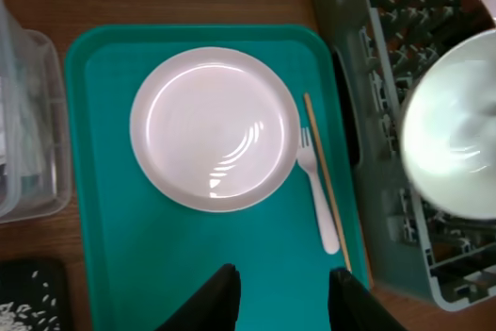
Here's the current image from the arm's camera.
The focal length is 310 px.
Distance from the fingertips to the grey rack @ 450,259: 401 millimeters.
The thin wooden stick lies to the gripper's right.
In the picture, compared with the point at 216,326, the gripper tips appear higher.
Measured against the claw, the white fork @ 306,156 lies right.
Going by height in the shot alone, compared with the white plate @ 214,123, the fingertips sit lower.
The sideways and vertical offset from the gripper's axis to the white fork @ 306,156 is 26 millimeters to the right and 79 millimeters down.
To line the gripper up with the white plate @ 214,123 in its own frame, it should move 83 millimeters to the left and 35 millimeters down.
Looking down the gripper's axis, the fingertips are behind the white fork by 279 millimeters.
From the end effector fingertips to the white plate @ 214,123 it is 287 millimeters.
